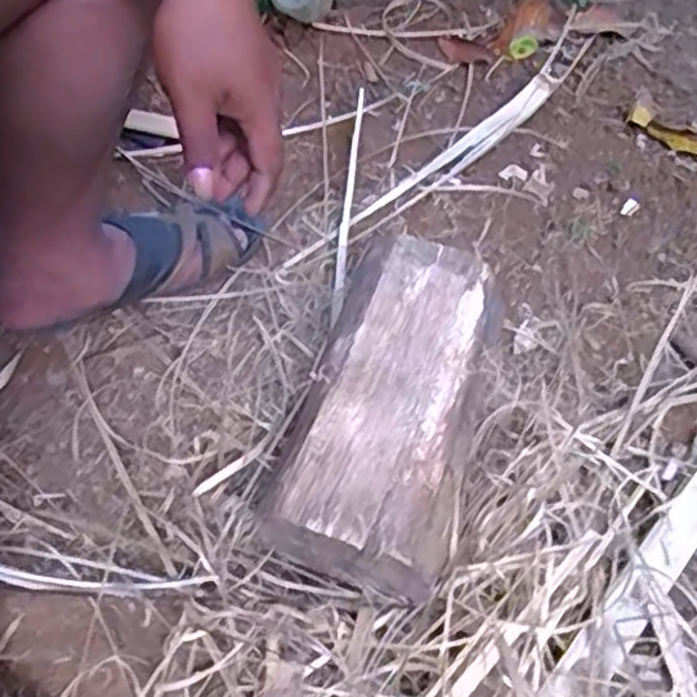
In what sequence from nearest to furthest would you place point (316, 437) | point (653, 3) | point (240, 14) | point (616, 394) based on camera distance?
point (240, 14) → point (316, 437) → point (616, 394) → point (653, 3)

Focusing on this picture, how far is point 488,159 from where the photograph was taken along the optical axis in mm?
882

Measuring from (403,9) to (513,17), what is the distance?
0.15 meters

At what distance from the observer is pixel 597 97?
3.181ft

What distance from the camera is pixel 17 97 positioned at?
0.51m

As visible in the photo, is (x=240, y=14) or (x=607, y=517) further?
(x=607, y=517)

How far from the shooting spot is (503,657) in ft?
1.71

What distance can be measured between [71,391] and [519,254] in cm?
46.4

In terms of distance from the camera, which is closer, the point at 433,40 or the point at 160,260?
the point at 160,260

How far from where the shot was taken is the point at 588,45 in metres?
1.02

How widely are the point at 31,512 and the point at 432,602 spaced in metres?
0.33

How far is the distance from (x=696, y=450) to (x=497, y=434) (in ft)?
0.55

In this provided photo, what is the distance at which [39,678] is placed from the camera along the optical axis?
0.57 m

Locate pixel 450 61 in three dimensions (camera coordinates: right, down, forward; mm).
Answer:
(132, -373, 985)

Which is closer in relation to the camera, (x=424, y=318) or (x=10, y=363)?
(x=424, y=318)

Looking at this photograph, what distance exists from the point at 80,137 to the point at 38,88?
0.04m

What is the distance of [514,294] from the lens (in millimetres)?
779

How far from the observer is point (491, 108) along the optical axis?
95.1 centimetres

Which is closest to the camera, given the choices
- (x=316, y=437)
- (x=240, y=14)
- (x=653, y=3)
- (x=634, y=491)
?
(x=240, y=14)

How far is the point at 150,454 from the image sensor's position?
0.67 metres

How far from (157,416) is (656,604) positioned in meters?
0.43

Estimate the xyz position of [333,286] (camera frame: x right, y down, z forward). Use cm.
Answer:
(-1.5, -6.2, 76.4)

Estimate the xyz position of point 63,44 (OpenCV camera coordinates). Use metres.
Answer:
(-0.184, -0.197, 0.491)
